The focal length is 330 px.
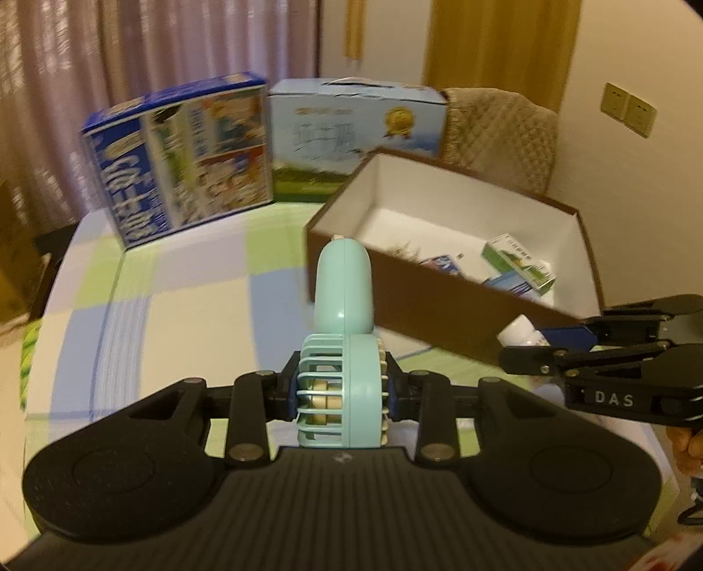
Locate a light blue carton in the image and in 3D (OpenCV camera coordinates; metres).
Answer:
(356, 128), at (0.020, -0.231, 0.464)

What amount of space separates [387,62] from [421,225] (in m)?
0.487

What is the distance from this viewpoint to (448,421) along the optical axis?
0.235 feet

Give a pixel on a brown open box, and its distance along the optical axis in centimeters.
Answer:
(440,303), 32.2 centimeters

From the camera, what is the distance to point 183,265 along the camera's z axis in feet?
1.465

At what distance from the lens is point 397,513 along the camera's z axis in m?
0.044

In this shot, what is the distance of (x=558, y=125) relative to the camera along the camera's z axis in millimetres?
748

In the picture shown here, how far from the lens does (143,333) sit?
36.0 cm

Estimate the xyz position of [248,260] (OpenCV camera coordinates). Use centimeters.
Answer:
(-13.6, -2.7, 46.0)

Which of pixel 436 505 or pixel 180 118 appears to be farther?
pixel 180 118

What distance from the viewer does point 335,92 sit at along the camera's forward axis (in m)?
0.432

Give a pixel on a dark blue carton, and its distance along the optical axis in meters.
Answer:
(185, 158), 0.419 meters

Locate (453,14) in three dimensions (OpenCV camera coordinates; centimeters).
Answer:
(22.5, -54.2, 47.8)

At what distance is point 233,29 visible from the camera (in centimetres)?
94.8

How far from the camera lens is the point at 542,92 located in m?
0.670

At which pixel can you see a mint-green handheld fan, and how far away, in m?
(345, 352), 0.118 m

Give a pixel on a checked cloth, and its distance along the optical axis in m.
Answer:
(176,286), 0.418 m

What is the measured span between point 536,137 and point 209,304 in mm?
842

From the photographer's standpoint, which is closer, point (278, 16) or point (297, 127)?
point (297, 127)

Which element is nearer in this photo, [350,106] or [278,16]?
[350,106]

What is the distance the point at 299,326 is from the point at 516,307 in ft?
0.802

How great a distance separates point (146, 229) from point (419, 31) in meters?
0.660
